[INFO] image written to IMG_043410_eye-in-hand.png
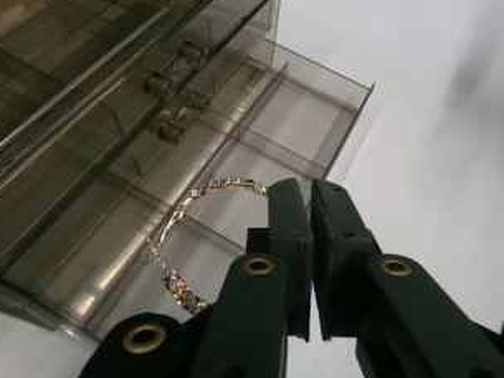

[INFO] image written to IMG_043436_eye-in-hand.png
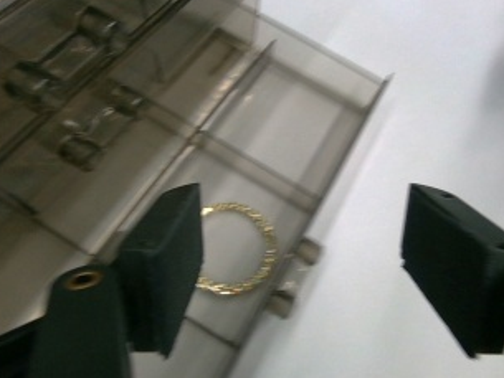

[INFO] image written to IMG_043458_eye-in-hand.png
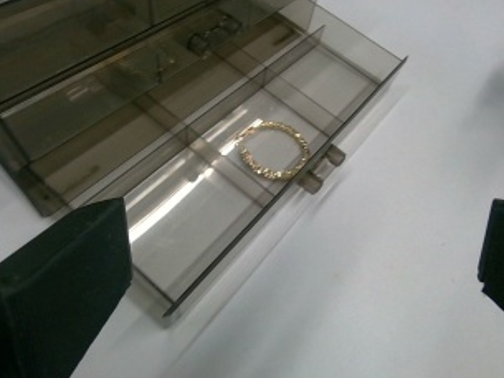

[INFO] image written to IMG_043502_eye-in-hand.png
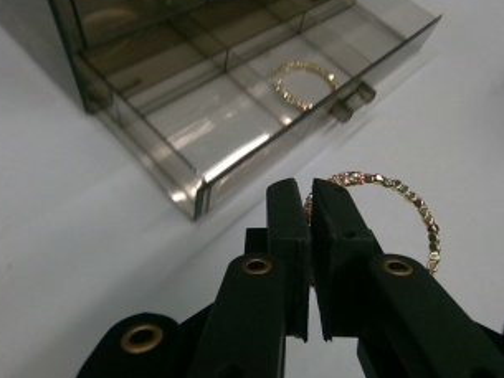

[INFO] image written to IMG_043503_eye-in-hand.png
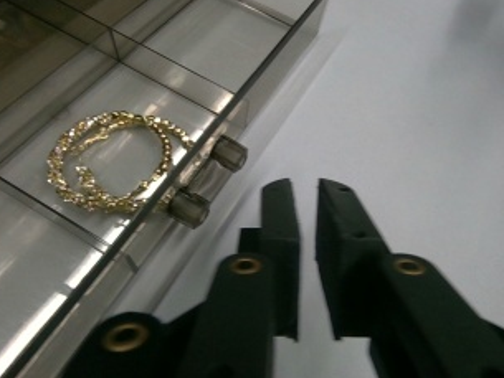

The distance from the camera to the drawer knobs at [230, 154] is 0.129 meters.
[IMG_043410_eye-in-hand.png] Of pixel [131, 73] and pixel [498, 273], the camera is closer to pixel [131, 73].
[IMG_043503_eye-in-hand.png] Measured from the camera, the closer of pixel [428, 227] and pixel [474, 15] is pixel [428, 227].
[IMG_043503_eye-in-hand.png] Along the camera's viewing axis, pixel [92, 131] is 0.152 meters out.
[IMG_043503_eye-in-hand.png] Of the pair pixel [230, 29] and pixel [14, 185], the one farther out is pixel [230, 29].
